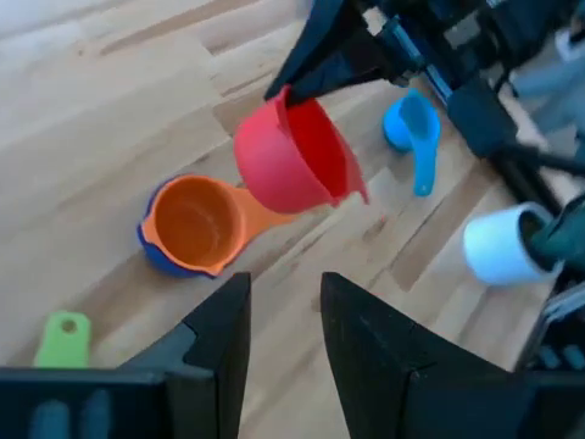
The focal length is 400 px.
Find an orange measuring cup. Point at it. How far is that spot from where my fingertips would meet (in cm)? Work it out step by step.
Where the fingertips would meet: at (291, 291), depth ~ 11.0 cm
Orange measuring cup: at (207, 217), depth ~ 37.4 cm
Ahead = object depth - fingertip depth = 37.4 - 11.0 = 26.4 cm
Right of the fingertips ~ -5.5 cm
Down from the fingertips ~ -2.4 cm
Straight-line distance = sqrt(ahead**2 + right**2 + down**2) = sqrt(26.4**2 + (-5.5)**2 + (-2.4)**2) = 27.1 cm
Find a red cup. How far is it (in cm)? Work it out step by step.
Location: (299, 170)
Edges: (258, 109), (322, 203)
Size in the image = sqrt((322 - 258)**2 + (203 - 109)**2) = 114 px
True size ~ 6.5 cm
Depth = focal length * true size / size in the image = 400 * 6.5 / 114 = 22.8 cm
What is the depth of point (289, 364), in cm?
38.5
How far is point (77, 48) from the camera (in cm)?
37.7
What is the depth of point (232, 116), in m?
0.43
